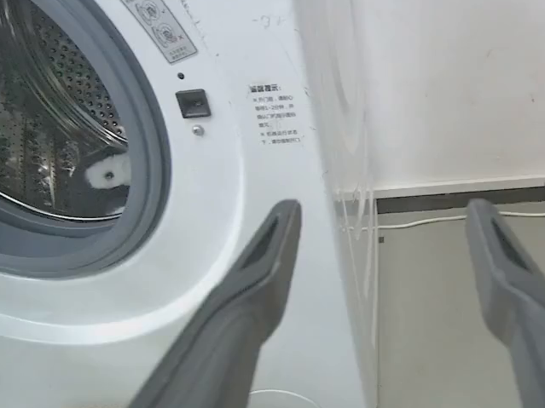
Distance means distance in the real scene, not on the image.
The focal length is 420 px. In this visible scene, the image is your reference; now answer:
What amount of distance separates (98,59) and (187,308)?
0.26 meters

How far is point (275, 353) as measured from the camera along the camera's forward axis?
1.617ft

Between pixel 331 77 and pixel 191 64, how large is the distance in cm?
13.3

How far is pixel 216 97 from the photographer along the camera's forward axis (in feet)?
1.24

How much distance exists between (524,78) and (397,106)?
0.908 ft

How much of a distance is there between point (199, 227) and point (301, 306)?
133 millimetres

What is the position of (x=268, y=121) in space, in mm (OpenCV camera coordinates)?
(-2, -68, 355)

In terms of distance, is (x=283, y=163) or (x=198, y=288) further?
(x=198, y=288)

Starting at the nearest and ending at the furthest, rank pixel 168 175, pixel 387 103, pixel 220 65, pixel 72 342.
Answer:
pixel 220 65
pixel 168 175
pixel 72 342
pixel 387 103

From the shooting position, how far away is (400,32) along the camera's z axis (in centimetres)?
82.8

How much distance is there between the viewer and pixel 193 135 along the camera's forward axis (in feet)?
1.33

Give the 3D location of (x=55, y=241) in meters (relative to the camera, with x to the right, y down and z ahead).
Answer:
(-0.251, 0.045, 0.566)

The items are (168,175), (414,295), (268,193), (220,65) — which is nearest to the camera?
(220,65)

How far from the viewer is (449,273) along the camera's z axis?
32.01 inches

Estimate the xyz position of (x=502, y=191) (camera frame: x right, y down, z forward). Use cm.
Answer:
(54.5, -3.6, 90.9)

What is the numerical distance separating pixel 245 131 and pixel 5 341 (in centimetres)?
43.9

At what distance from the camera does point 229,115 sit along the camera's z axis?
1.258ft

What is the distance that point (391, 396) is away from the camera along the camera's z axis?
0.63 metres

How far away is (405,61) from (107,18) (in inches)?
25.19

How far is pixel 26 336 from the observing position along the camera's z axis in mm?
577

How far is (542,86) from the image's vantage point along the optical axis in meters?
0.79

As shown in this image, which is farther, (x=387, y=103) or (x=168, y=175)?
(x=387, y=103)

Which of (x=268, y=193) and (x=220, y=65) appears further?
(x=268, y=193)
